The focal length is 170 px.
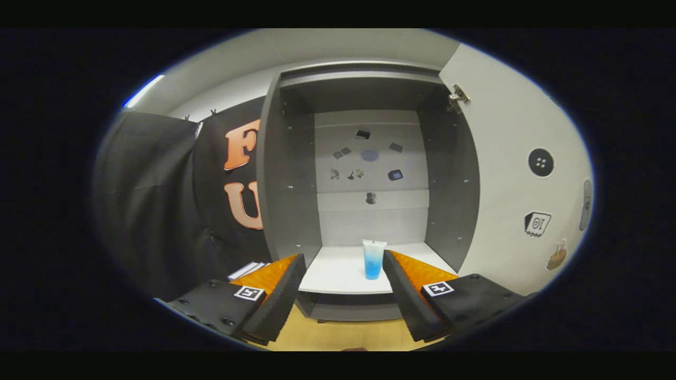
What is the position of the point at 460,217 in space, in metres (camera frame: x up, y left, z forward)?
(-0.053, -0.269, 0.329)

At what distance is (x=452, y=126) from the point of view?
31.4 centimetres

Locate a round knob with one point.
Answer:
(541, 161)

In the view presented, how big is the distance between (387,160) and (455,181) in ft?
0.765

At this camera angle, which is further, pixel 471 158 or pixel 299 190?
pixel 299 190

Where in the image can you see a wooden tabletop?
[338,335]

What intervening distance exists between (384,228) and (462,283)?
477mm

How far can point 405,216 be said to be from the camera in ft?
1.737

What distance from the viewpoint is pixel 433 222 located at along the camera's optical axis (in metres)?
0.474

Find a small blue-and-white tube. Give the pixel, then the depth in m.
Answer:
[373, 259], 0.330 m

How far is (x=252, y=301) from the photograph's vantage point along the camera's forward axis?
0.065 m

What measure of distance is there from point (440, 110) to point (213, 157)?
1.072 m

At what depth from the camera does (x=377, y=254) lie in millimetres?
326

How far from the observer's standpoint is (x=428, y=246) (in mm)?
500

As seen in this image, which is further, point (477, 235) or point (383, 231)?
point (383, 231)

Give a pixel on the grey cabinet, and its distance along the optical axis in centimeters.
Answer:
(288, 173), 35.8 centimeters

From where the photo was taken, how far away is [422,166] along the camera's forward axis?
1.677 ft

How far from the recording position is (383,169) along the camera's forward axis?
1.725ft

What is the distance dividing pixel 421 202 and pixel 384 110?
0.372 metres

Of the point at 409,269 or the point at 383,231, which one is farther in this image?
the point at 383,231

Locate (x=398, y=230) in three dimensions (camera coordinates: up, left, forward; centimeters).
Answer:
(-12.8, -18.3, 53.9)
